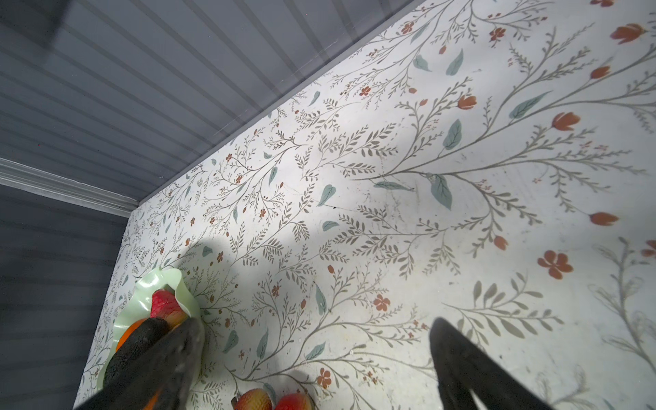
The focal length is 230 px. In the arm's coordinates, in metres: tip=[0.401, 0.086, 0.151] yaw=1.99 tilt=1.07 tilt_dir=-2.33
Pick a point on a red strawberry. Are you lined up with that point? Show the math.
Red strawberry: at (165, 309)
Spot straight below the gripper: (408, 328)
Error right in the image ≈ -0.325 m
Error up in the image ≈ 0.025 m
Image right, in the arm's axes = (cos(yaw), sin(yaw)) = (cos(1.99), sin(1.99)) = (-0.407, 0.913)
Image up, in the arm's axes = (-sin(yaw), cos(yaw)) = (-0.913, -0.407)
Move = error right × image right + error up × image up = -0.325 × (-0.407, 0.913) + 0.025 × (-0.913, -0.407) = (0.109, -0.307) m
Target = tip + move = (0.401, 0.086) + (0.109, -0.307) = (0.510, -0.221) m
Distance to move = √(0.109² + (-0.307)²) = 0.326 m
Lined up (within 0.02 m)? 0.326 ≥ 0.02, so no
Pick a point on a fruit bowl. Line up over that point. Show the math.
Fruit bowl: at (158, 278)
Spot straight below the gripper: (408, 328)
Error right in the image ≈ -0.357 m
Error up in the image ≈ 0.068 m
Image right, in the arm's axes = (cos(yaw), sin(yaw)) = (cos(1.99), sin(1.99)) = (-0.407, 0.913)
Image up, in the arm's axes = (-sin(yaw), cos(yaw)) = (-0.913, -0.407)
Move = error right × image right + error up × image up = -0.357 × (-0.407, 0.913) + 0.068 × (-0.913, -0.407) = (0.083, -0.354) m
Target = tip + move = (0.401, 0.086) + (0.083, -0.354) = (0.484, -0.268) m
Distance to move = √(0.083² + (-0.354)²) = 0.364 m
Already lined up (within 0.02 m)? 0.364 ≥ 0.02, so no
